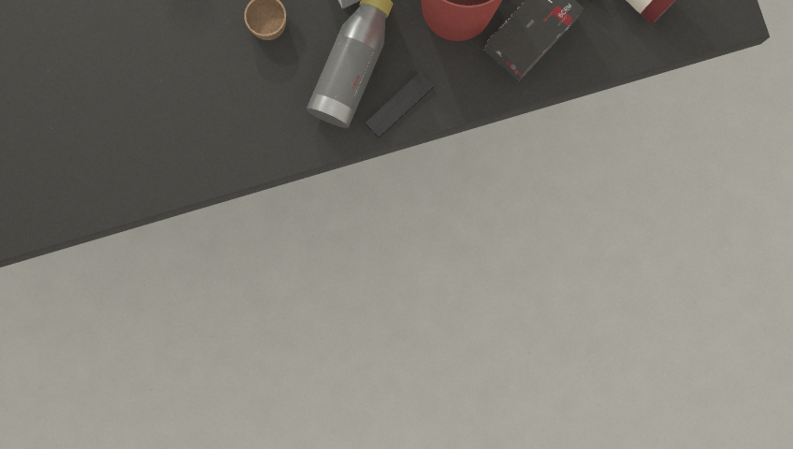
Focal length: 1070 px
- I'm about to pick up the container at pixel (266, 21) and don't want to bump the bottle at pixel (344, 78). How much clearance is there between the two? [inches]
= 2
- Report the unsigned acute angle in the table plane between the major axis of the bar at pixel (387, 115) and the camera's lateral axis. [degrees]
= 43
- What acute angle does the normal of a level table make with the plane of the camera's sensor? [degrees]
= 84
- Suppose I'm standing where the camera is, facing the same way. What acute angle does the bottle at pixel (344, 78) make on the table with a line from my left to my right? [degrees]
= 68
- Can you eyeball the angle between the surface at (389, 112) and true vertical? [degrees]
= 90
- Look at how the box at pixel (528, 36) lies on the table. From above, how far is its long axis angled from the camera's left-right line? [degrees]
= 47
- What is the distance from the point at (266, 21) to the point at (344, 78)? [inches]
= 4
